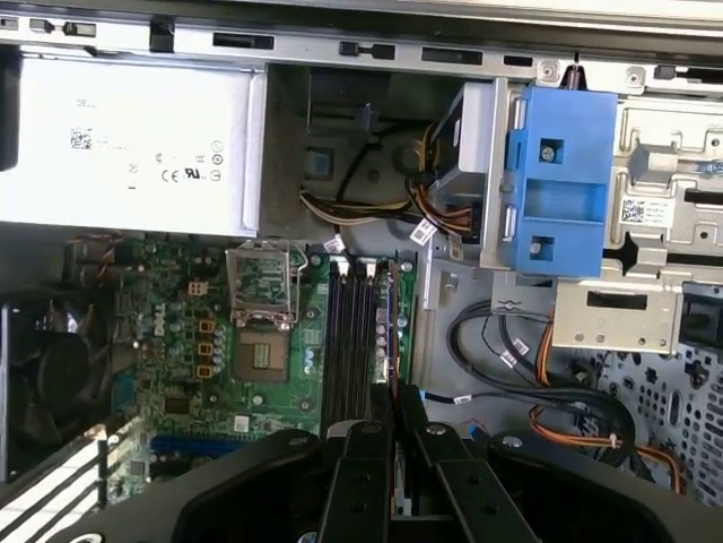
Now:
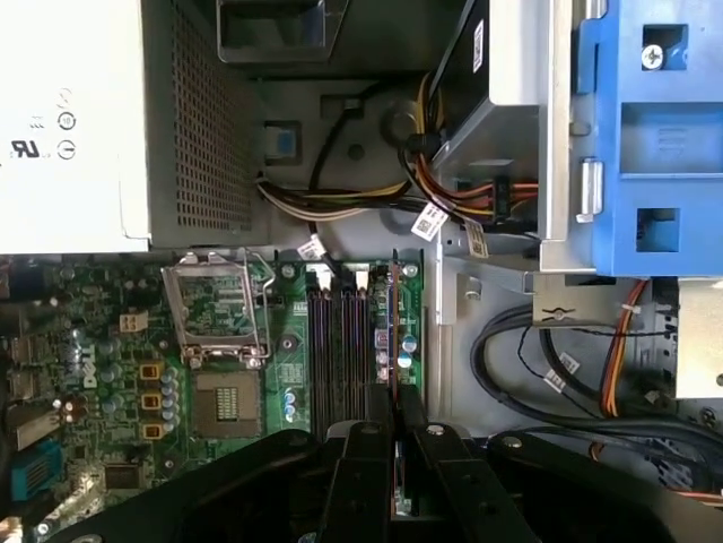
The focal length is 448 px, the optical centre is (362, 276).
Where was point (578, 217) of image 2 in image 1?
[503, 238]
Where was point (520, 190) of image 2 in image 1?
hidden
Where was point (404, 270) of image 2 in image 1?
[402, 266]
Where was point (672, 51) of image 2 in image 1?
[558, 151]
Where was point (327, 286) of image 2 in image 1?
[344, 273]
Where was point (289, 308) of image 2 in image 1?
[314, 287]
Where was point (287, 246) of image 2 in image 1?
[316, 241]
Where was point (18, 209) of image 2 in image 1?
[183, 207]
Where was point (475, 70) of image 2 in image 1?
[454, 145]
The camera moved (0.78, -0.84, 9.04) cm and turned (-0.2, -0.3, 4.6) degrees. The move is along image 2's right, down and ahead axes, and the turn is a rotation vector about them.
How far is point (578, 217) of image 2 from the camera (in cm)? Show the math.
Match in image 1: (503, 238)
Lens distortion: small
With the camera's turn undone = (503, 238) rotated by (0.2, 0.3, -4.6) degrees = (502, 225)
Disparity in x = 502 − 578 = -76 px
Pixels from centre = 502 − 362 = 140 px
Depth = (focal length × move right − pixels from centre × move ahead) ÷ disparity = (448 × 0.78 − 140 × 9.04) ÷ (-76) = (349.44 − 1265.6) ÷ (-76) = -916.16 ÷ (-76) = 12.1 cm
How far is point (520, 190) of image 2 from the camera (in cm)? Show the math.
Match in image 1: hidden, so can't triangulate
Depth ≈ 24.3 cm
